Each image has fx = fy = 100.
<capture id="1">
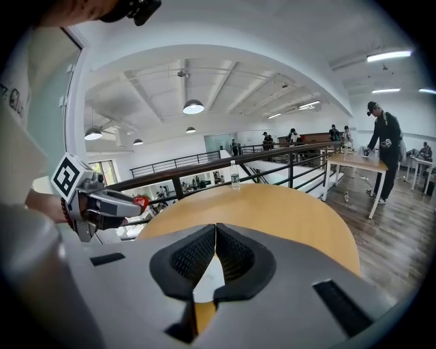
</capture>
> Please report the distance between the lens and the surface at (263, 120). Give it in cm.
653 centimeters
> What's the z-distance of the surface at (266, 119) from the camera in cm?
656 centimeters
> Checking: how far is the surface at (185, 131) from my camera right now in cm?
554 centimeters
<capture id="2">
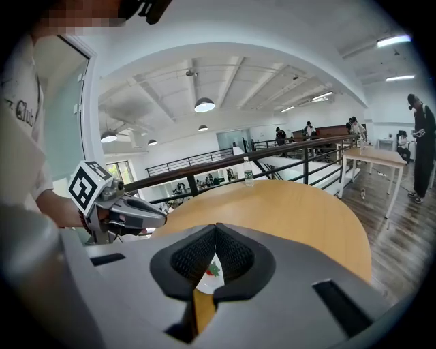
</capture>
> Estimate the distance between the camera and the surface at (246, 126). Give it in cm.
591 centimeters
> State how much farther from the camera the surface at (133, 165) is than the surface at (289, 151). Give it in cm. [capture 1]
396 centimeters
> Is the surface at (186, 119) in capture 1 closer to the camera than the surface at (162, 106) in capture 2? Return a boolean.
false
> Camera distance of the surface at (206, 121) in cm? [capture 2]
565 centimeters
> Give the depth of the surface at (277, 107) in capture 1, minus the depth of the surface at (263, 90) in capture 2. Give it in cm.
130 centimeters
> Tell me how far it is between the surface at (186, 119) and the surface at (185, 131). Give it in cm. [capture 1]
78 centimeters
